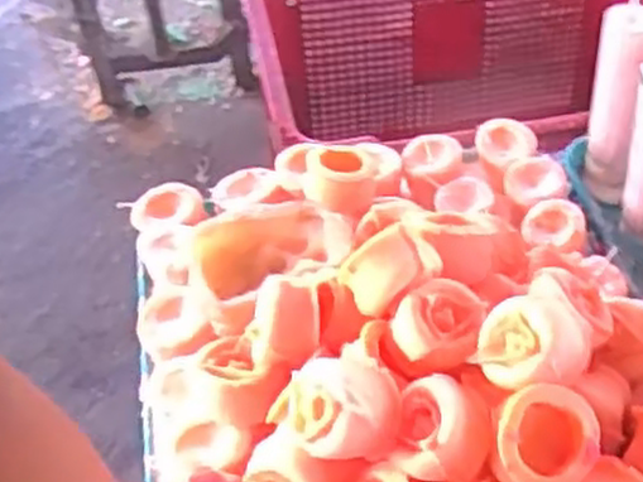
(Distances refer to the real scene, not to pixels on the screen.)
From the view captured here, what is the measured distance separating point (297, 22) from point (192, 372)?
65.7cm

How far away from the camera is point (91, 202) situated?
1948mm

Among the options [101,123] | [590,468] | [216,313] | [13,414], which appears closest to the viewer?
[13,414]

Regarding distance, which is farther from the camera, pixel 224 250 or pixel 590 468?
pixel 224 250

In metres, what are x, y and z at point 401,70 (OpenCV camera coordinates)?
(0.108, -0.230, 1.255)

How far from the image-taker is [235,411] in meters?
0.59

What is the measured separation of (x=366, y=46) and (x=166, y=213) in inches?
21.87

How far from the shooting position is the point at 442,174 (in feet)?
2.40

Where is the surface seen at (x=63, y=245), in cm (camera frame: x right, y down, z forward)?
(-48.3, 0.6, 187.9)

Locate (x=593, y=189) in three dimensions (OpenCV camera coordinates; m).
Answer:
(0.235, -0.044, 0.793)

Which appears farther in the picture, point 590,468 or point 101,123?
point 101,123

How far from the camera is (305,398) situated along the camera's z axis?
503 millimetres

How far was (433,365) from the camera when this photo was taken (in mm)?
525

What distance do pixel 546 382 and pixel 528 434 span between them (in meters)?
0.03

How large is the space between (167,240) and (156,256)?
0.049 ft

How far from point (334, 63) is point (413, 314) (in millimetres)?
755

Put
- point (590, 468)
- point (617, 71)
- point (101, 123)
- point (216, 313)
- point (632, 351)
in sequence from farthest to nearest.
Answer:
point (101, 123), point (617, 71), point (216, 313), point (632, 351), point (590, 468)

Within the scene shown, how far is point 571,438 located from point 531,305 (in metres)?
0.07

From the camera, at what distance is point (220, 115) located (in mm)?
2197

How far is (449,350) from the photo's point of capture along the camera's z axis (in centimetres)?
52.4

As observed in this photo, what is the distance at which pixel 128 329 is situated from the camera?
68.55 inches

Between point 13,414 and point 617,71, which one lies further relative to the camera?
point 617,71

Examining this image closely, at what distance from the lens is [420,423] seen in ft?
1.67
